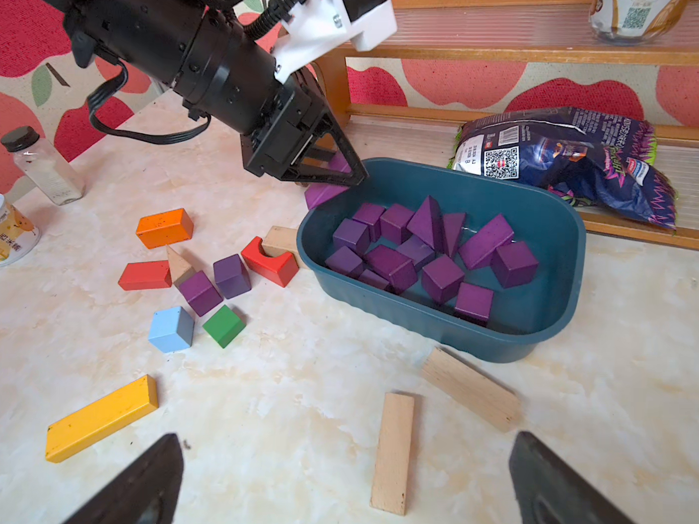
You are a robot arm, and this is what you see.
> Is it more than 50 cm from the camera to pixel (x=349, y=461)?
No
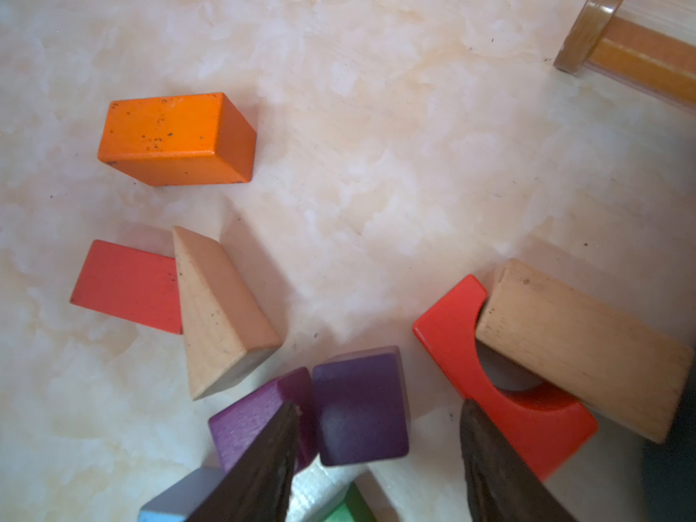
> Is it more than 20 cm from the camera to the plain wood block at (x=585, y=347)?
No
